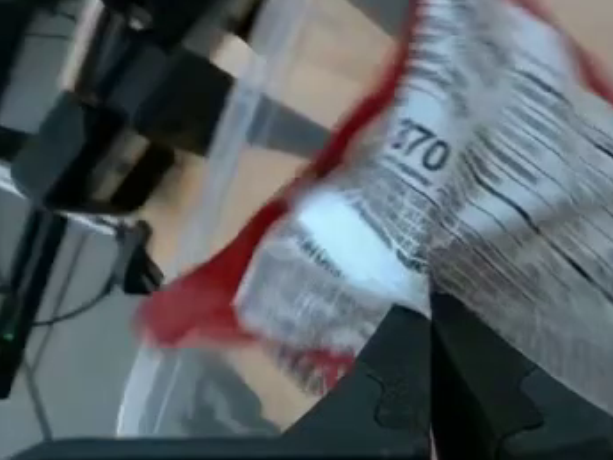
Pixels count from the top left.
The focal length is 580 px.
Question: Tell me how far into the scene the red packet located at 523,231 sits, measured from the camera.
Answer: 11.6 cm

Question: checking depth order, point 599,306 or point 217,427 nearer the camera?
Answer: point 599,306

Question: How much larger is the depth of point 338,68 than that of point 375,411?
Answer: 28.7 cm

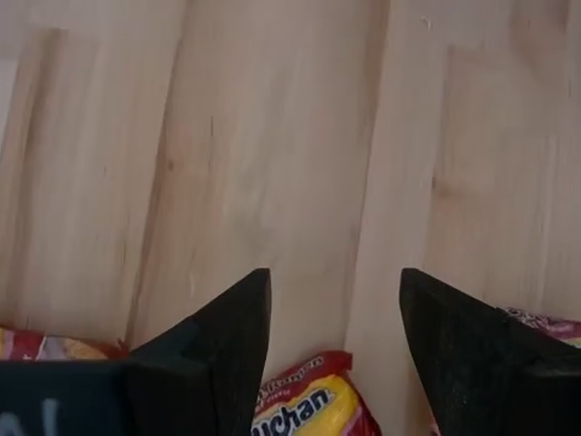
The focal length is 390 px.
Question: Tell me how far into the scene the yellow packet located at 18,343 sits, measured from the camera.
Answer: 21.5 cm

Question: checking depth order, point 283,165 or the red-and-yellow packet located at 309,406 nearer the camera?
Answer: the red-and-yellow packet located at 309,406

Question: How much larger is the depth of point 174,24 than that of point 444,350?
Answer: 18.3 cm

